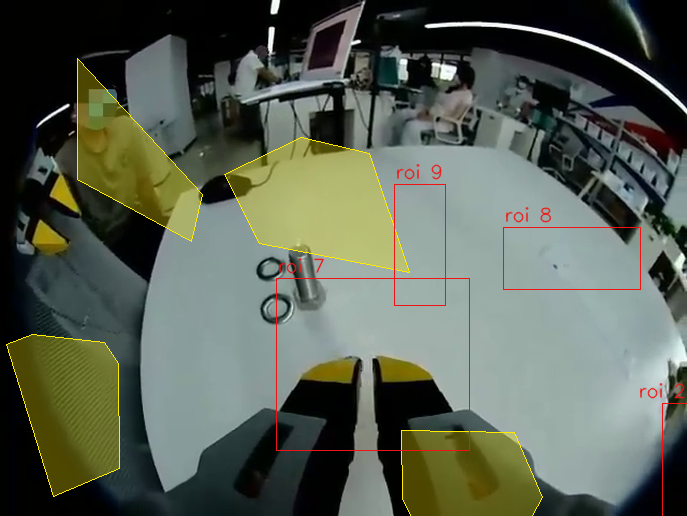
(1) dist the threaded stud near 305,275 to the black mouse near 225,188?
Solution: Somewhere around 28.7cm.
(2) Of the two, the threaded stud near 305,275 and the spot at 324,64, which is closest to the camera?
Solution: I'd say the threaded stud near 305,275.
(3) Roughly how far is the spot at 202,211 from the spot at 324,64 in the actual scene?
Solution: Roughly 50.3cm in a straight line.
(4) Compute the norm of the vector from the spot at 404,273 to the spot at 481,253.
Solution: It's about 12.3cm.
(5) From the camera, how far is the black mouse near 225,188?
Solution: Roughly 34.5cm from the viewpoint.
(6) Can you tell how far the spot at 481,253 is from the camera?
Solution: About 28.1cm.
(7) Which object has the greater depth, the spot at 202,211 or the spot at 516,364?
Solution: Probably the spot at 202,211.
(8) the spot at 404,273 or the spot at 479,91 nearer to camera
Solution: The nearer one is the spot at 404,273.
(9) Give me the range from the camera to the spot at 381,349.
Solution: The spot at 381,349 sits about 18.7cm away.
